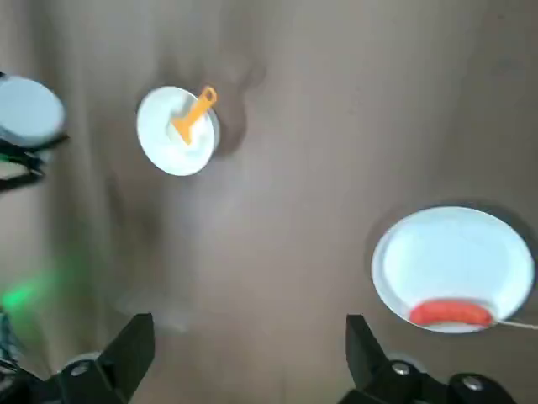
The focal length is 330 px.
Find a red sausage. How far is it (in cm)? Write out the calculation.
Pixel: (438, 310)
Edges: (450, 299), (450, 321)
Size in the image = 321 - 299 = 22 px
True size ≈ 2.9 cm
Distance = focal length * true size / size in the image = 330 * 2.9 / 22 = 43.5 cm
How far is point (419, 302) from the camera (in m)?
0.456
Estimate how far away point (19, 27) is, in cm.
51.6
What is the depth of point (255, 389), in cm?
61.5
